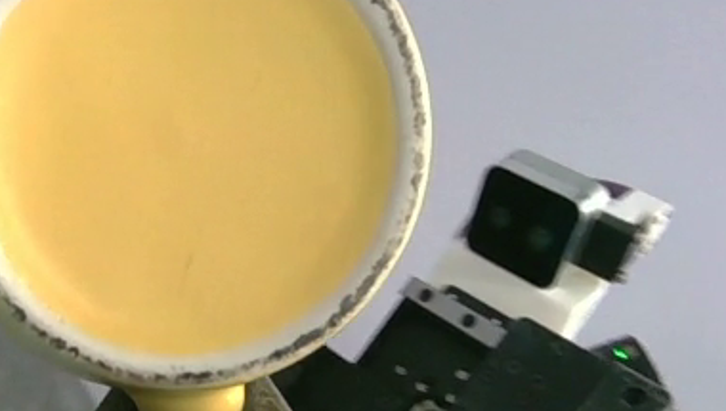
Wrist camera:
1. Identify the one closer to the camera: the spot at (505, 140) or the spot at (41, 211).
the spot at (41, 211)
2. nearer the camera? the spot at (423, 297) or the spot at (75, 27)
the spot at (75, 27)
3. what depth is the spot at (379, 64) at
9.6 centimeters
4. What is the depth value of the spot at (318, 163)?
9.5 centimeters
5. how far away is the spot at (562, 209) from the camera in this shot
32.7 centimeters
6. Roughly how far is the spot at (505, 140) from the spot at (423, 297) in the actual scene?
40.1 centimeters
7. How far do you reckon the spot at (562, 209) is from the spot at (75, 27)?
26.2 centimeters
